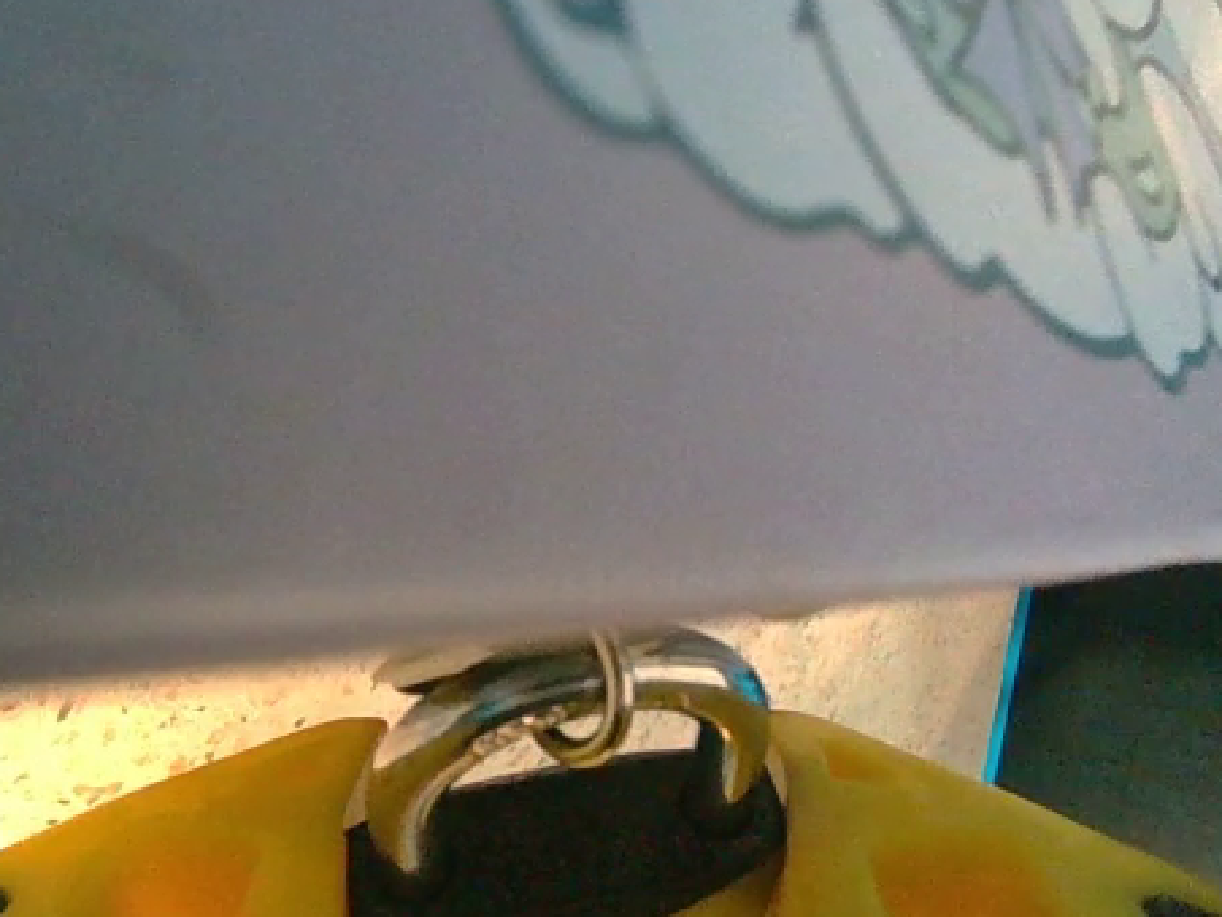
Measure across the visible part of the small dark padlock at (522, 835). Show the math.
Physical span: about 3.0 cm
Edges: (350, 835), (782, 835)
Span in the image = 782 - 350 = 432 px
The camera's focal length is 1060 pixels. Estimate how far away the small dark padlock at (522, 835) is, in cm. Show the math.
Depth = focal length * physical span / span in the image = 1060 * 3.0 / 432 = 7.4 cm
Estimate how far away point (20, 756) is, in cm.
13.4
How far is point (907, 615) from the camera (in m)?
0.405
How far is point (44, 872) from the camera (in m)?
0.065
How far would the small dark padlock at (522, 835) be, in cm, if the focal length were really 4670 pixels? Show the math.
Depth = focal length * physical span / span in the image = 4670 * 3.0 / 432 = 32.4 cm
